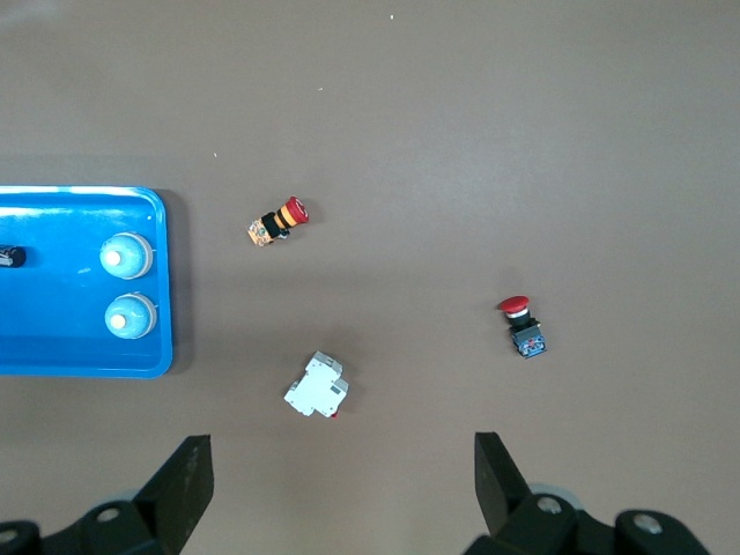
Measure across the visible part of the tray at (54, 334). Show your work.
Real size ≈ 26.2 cm
Opposite edges: (86, 186), (86, 376)
Size in the image = 376 - 186 = 190 px
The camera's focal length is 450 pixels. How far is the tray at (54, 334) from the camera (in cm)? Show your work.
Depth = focal length · real size / size in the image = 450 · 26.2 / 190 = 62.1 cm
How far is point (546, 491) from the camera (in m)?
0.648
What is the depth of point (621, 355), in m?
0.616
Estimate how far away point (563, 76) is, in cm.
57.0
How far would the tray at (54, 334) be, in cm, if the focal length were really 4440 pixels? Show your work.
Depth = focal length · real size / size in the image = 4440 · 26.2 / 190 = 612.3 cm
